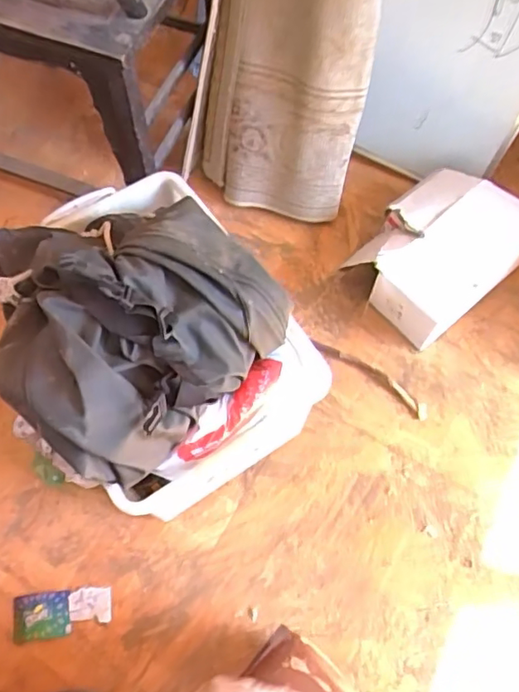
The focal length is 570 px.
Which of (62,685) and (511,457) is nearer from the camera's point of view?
(62,685)

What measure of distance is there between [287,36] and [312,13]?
2.73 inches

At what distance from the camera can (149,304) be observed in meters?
0.702

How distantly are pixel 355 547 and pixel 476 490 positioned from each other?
10.52 inches

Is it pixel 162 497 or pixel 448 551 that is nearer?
pixel 162 497

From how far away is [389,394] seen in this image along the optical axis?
3.874ft

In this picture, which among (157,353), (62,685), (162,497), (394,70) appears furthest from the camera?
(394,70)

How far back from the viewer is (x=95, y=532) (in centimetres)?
106.8

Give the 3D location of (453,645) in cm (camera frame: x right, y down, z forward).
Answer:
(33.6, 51.9, 99.3)

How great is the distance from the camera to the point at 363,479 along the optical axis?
3.630 ft

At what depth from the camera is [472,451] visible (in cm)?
114.5

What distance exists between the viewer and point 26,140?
148.5 cm

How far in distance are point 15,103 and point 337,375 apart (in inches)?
46.71

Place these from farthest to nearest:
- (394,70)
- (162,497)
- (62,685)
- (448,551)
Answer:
(394,70) → (448,551) → (62,685) → (162,497)

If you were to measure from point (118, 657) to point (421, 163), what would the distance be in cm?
123.7

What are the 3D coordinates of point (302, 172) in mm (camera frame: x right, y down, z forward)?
(96, -389, 1275)

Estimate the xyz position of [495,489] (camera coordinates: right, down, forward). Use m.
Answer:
(0.460, 0.280, 1.111)

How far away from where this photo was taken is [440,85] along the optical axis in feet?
4.207

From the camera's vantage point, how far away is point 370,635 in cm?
100.8

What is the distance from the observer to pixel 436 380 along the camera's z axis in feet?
3.922

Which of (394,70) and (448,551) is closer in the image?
(448,551)

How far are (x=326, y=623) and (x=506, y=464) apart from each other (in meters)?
0.463

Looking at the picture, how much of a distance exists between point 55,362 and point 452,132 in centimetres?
107.6
